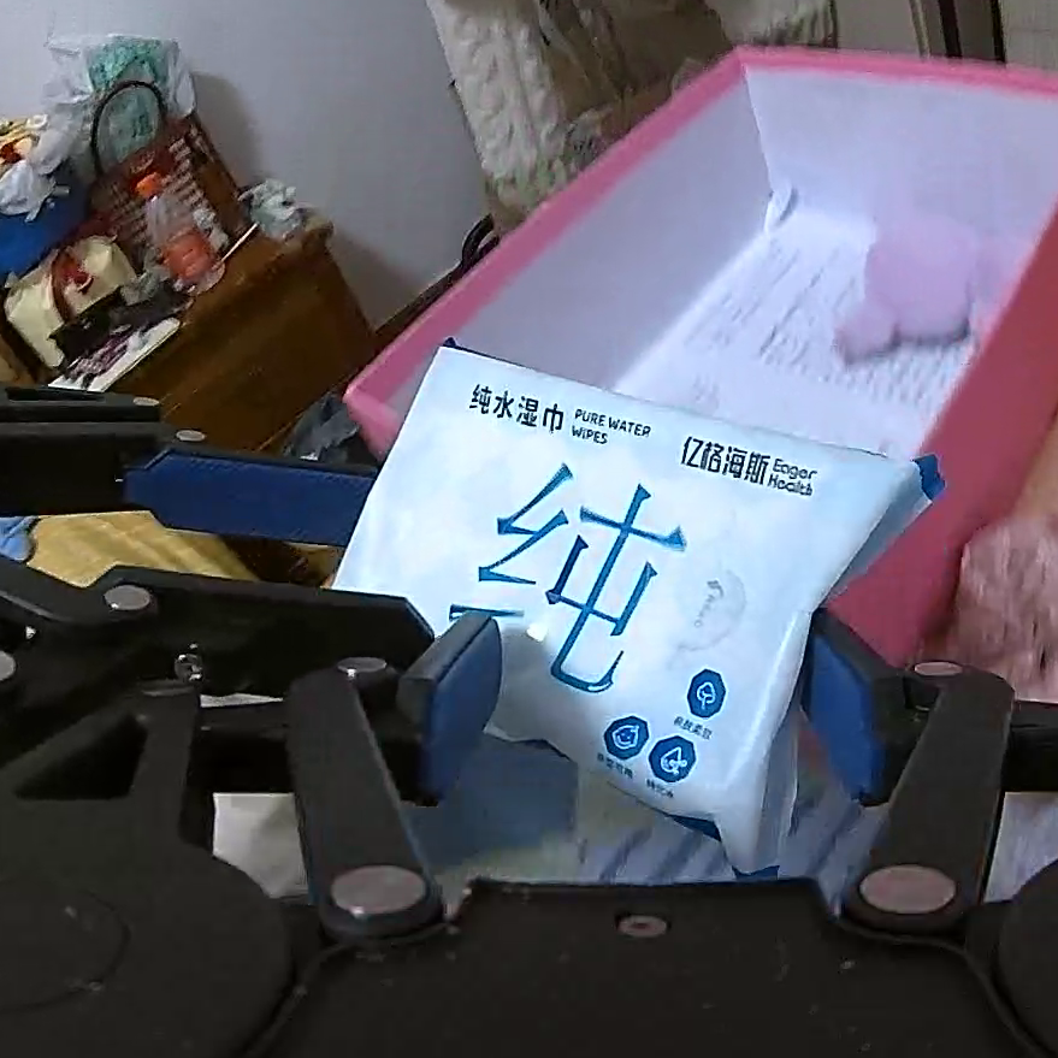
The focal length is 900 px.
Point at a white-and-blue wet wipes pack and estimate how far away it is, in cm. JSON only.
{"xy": [651, 559], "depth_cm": 15.8}
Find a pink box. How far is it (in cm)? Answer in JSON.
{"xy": [691, 276], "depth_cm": 47.4}
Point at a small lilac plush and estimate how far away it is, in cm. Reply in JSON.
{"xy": [932, 276], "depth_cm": 39.5}
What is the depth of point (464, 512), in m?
0.182
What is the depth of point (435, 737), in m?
0.106
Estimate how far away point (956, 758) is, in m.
0.079
